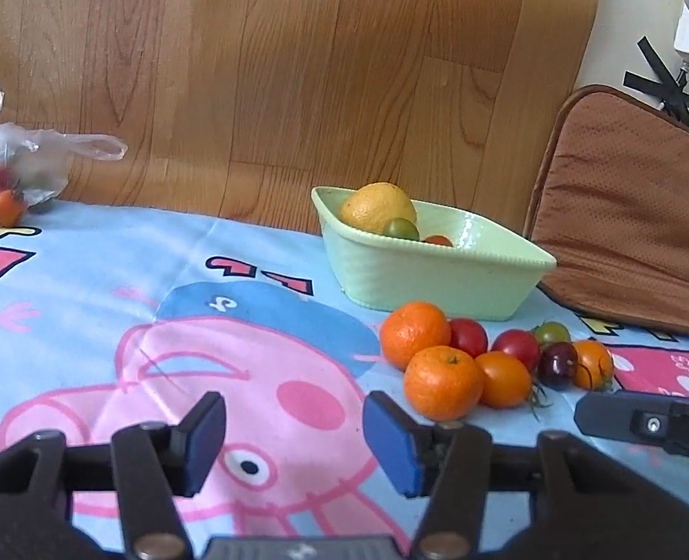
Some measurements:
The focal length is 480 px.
what is distance of the wood-grain panel at (264, 28) to the camera
[inches] I'd estimate 16.5in.
How far is the green bowl at (426, 273) from where the picture was taken in inches? The camera is 12.0in from the green bowl at (426, 273).
For this image, determine the depth of the point at (525, 350). [inches] 10.2in.
Could you check if the point at (281, 489) is closer to the camera than 20in? yep
distance from the wood-grain panel at (264, 28) to the point at (371, 165) in inches? About 7.1in apart.
